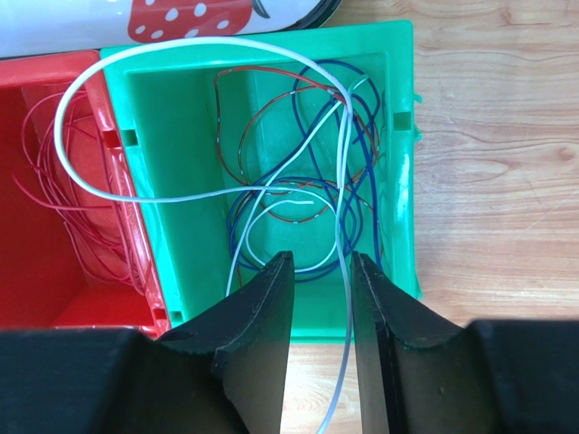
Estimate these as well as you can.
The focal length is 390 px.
how far forward must the claw go to be level with the white tray at column 31, row 23
Roughly 14.7cm

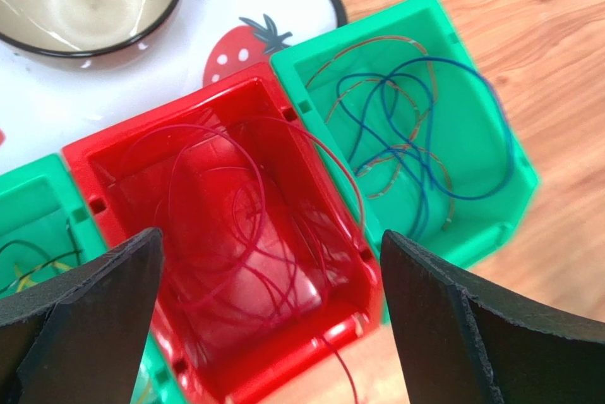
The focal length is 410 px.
how far forward must the claw go to be level with the red bin at column 158, row 114
Roughly 8.8cm

